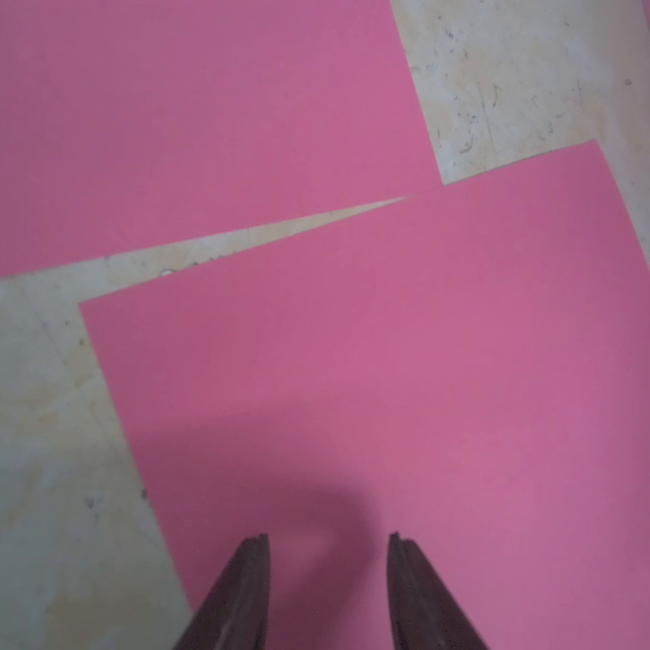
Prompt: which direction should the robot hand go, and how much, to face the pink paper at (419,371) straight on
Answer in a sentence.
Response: The lateral and vertical move bringing the gripper in line with the pink paper at (419,371) is 3.2cm right and 3.0cm up.

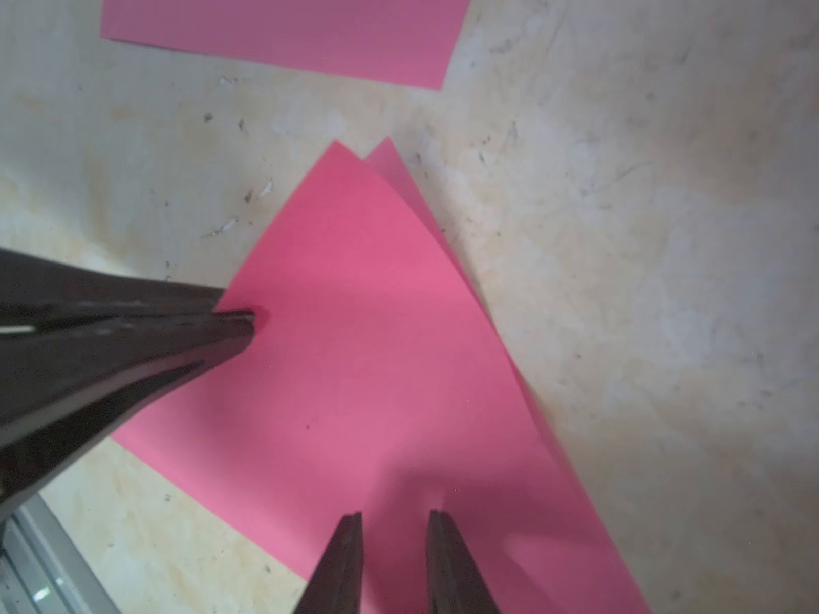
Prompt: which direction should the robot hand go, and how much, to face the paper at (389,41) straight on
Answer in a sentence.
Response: The lateral and vertical move bringing the gripper in line with the paper at (389,41) is 0.4cm left and 11.2cm up.

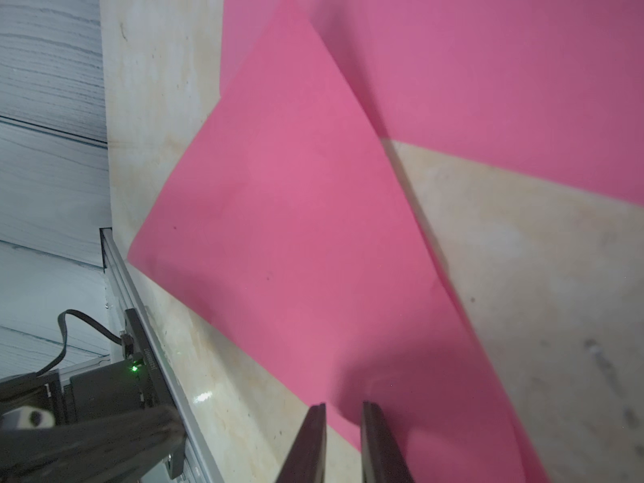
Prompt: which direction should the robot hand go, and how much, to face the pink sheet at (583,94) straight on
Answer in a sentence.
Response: The lateral and vertical move bringing the gripper in line with the pink sheet at (583,94) is 4.3cm right and 9.0cm up.

